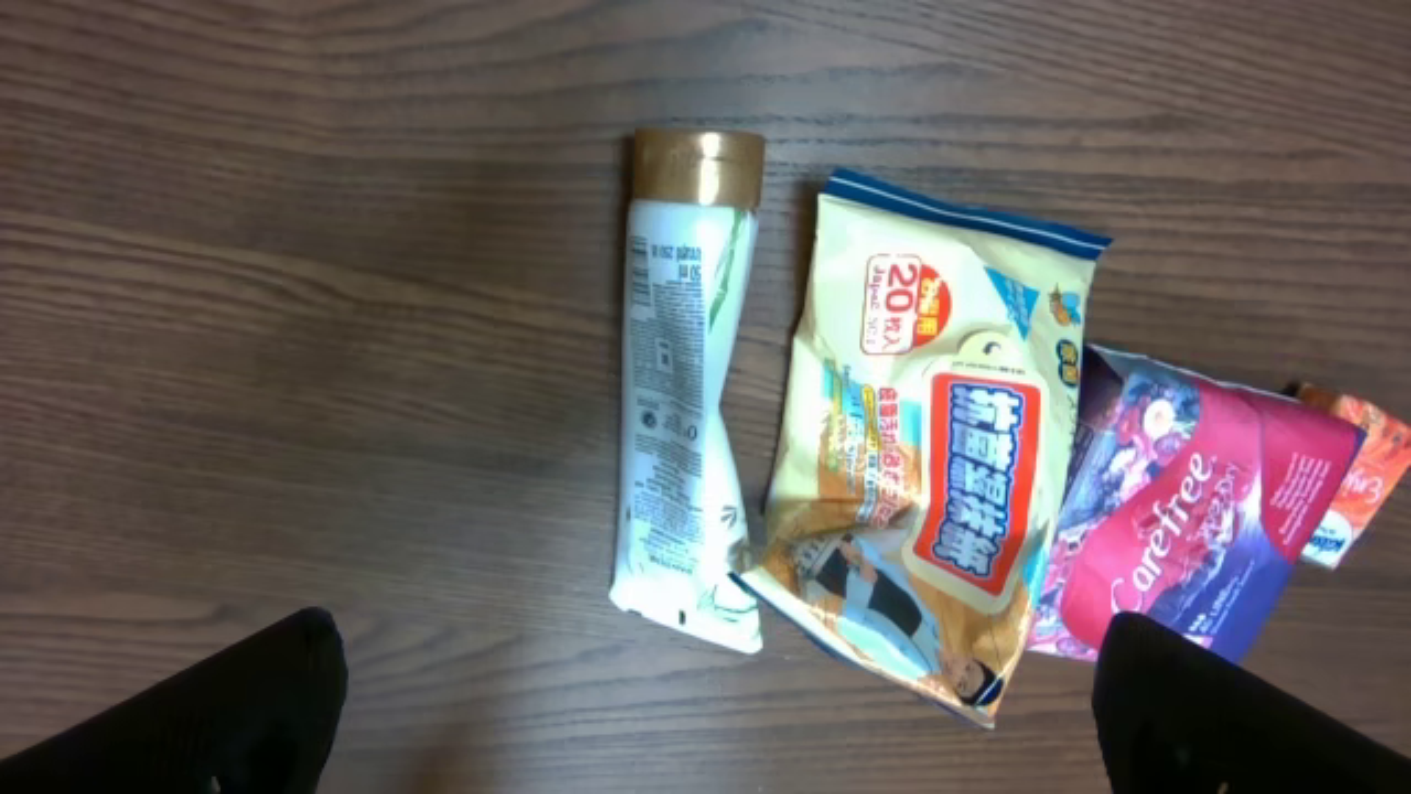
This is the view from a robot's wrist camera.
When it comes to actual width, the wider of the shiny gold cap at (x=697, y=166) and the yellow packet is the yellow packet.
Moving the yellow packet over to the shiny gold cap at (x=697, y=166) requires a horizontal shift in the frame to the left.
Looking at the image, the shiny gold cap at (x=697, y=166) is positioned relative to the yellow packet in this vertical direction: up.
